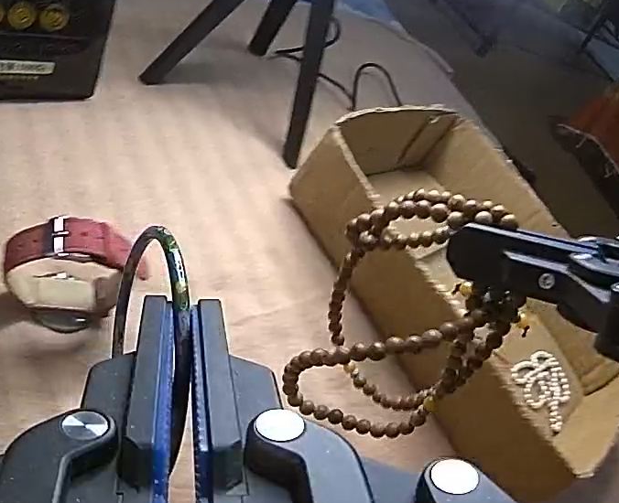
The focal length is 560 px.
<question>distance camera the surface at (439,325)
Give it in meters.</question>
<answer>0.301m</answer>
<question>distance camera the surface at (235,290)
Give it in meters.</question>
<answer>0.313m</answer>
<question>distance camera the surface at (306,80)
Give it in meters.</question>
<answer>0.383m</answer>
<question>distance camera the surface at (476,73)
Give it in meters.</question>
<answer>1.755m</answer>
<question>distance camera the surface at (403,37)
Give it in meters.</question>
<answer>0.686m</answer>
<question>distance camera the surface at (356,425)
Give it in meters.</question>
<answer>0.250m</answer>
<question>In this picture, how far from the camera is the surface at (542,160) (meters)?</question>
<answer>1.583m</answer>
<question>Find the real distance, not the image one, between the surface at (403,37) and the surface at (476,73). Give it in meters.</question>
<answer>1.194m</answer>
